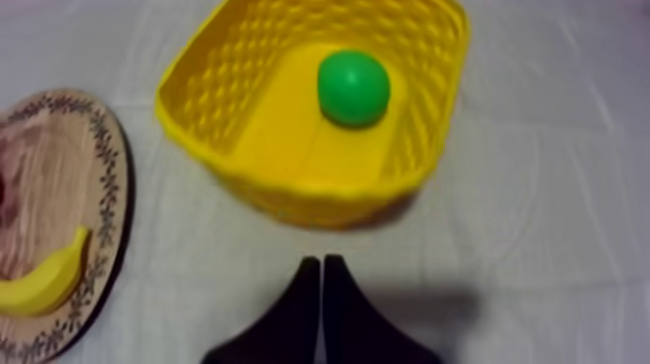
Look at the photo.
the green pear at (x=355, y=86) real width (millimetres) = 59
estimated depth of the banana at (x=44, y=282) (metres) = 0.222
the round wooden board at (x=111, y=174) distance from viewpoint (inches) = 11.3
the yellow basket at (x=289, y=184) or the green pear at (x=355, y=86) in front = yellow basket
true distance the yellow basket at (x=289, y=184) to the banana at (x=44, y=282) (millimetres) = 222
